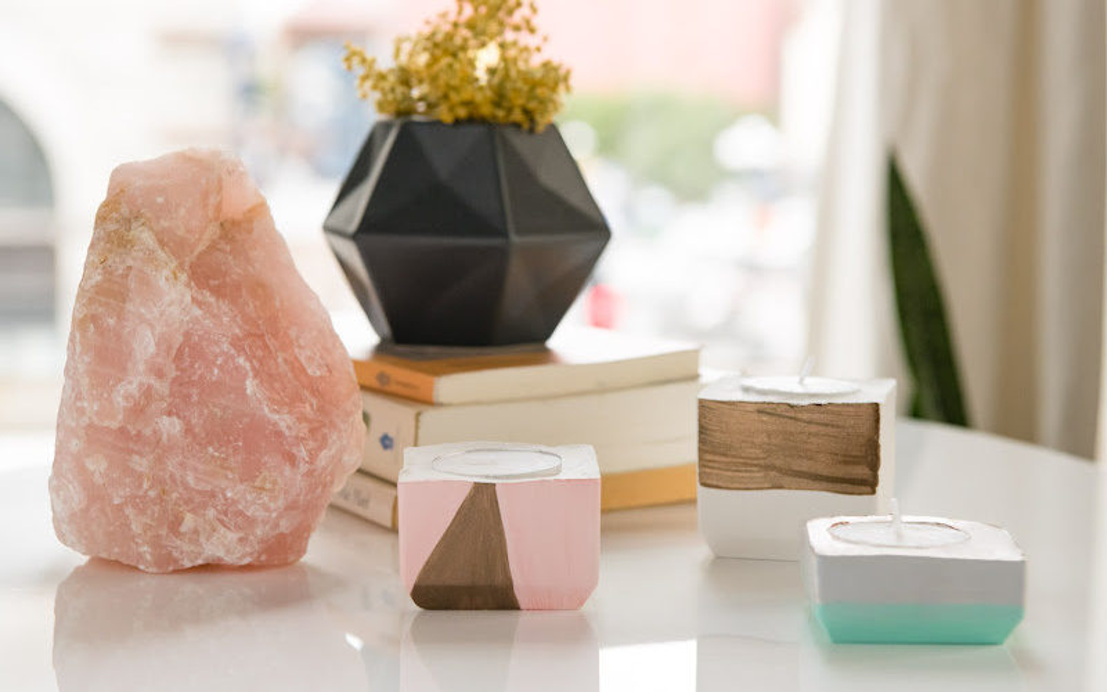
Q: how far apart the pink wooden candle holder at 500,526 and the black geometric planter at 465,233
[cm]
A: My estimate is 15.3 centimeters.
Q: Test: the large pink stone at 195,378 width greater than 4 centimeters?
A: yep
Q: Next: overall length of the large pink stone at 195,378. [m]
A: Roughly 0.128 meters.
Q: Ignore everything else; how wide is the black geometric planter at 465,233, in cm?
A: About 10.2 centimeters across.
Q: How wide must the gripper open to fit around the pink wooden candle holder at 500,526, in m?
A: Something like 0.059 meters.
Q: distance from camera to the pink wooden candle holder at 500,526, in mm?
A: The camera is 574 millimeters from the pink wooden candle holder at 500,526.
